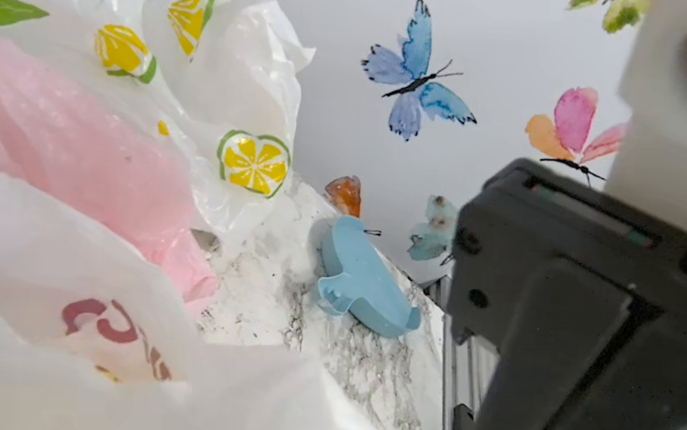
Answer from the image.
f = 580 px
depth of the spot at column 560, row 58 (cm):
69.8
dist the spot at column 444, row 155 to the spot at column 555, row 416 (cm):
64.9
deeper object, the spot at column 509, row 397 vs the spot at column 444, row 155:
spot at column 444, row 155
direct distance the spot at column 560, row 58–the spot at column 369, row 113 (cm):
20.7
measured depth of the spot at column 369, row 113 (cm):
74.5
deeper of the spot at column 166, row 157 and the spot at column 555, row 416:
spot at column 166, row 157
